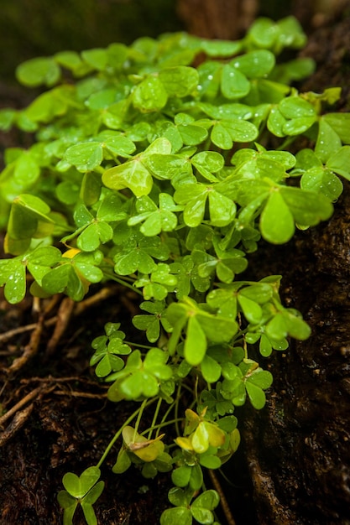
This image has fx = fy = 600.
**I need to know which is nearer the camera, the thin brown root @ (60, 324) or the thin green stem @ (121, 430).**
thin green stem

**Which one is closer to the lens, the spot at (151, 89) or the spot at (294, 213), in this image?**
spot at (294, 213)

**Measure the thin brown root @ (60, 324) to the thin green stem @ (121, 430), straight line. (Unit: centimetres)**
5.7

**Compare the spot at (0, 205) with the spot at (36, 260): which one is closer to the camera?**
spot at (36, 260)

**Could you tell me how far apart the spot at (294, 213) and the spot at (0, 205) really are in centimetres?**
13.5

